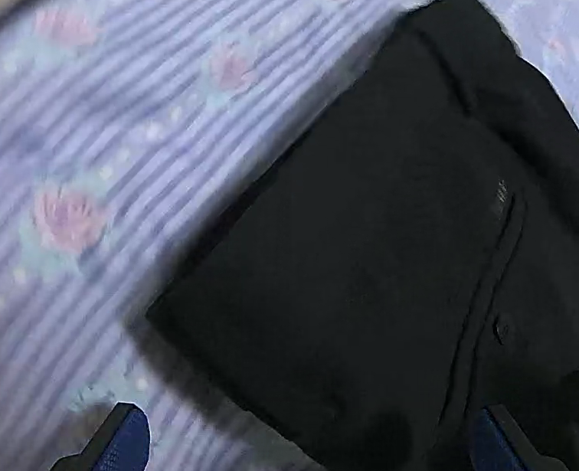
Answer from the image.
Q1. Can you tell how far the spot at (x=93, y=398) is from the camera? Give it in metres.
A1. 0.124

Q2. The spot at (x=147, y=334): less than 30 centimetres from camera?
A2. Yes.

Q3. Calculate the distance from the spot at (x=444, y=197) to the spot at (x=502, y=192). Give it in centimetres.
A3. 4.8

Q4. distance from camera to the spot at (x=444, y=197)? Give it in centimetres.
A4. 18.9

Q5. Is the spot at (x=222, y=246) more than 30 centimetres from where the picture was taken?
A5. No.

